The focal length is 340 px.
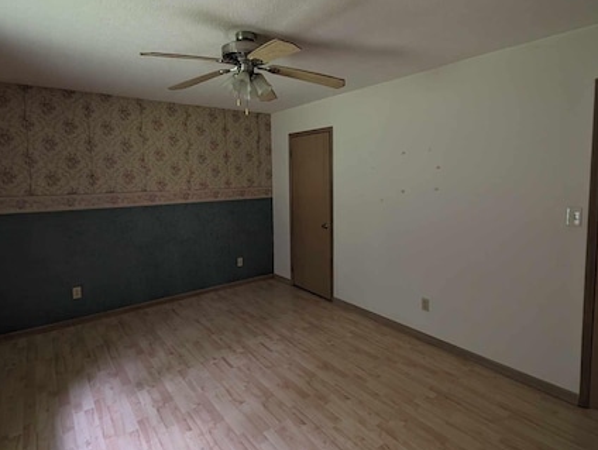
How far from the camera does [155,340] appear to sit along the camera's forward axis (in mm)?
3327

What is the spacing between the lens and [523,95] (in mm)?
2357

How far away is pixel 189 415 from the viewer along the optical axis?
2326 millimetres

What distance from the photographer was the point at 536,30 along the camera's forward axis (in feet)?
6.78

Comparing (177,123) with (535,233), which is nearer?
(535,233)

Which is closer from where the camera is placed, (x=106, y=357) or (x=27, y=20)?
(x=27, y=20)

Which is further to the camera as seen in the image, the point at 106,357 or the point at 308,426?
the point at 106,357

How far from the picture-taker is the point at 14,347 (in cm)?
322

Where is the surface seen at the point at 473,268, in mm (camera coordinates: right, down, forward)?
(1392, 334, 2790)

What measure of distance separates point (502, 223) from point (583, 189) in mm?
538

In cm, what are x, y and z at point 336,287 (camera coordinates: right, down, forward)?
(44, 71, 413)

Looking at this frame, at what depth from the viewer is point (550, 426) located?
217 centimetres

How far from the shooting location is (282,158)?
4.73m

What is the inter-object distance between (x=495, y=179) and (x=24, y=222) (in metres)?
4.21

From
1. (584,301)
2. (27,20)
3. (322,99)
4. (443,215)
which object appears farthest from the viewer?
(322,99)

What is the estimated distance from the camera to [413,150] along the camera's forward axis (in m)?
3.10

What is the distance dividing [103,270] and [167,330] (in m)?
1.03

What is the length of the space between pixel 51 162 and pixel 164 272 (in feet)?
5.47

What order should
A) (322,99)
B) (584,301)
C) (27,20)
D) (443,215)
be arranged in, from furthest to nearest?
(322,99) > (443,215) > (584,301) > (27,20)

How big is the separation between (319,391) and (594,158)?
2.35 meters

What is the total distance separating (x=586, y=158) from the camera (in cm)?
213

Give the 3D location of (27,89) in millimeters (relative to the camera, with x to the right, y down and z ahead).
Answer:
(-2581, -1300, 3182)

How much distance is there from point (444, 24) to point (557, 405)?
2.54m
